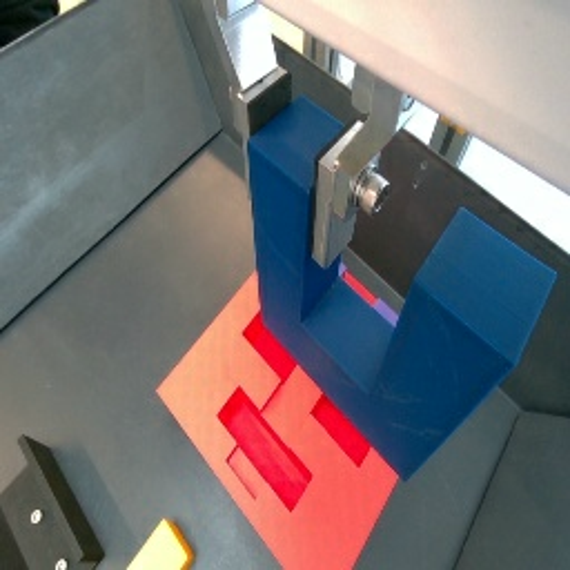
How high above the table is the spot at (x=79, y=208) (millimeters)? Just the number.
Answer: 35
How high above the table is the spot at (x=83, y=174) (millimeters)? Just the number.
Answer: 52
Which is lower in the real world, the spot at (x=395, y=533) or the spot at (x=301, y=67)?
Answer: spot at (x=395, y=533)
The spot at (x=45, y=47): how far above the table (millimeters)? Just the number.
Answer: 136
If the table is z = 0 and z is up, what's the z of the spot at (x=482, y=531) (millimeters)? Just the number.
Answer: 17
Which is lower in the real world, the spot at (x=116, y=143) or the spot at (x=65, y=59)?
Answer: spot at (x=116, y=143)
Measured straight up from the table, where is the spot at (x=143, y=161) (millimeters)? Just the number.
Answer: 30
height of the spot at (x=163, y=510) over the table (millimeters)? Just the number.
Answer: 0
